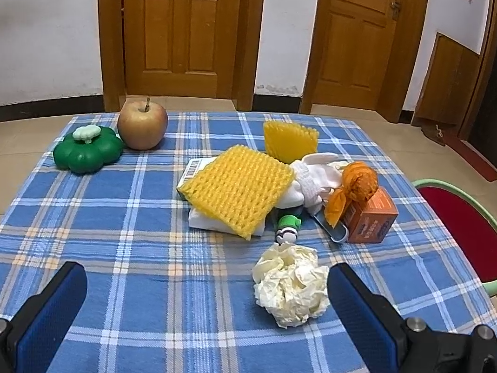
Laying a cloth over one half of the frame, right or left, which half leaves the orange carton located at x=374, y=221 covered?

Right.

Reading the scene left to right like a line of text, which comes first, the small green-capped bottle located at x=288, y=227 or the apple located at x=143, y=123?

The apple.

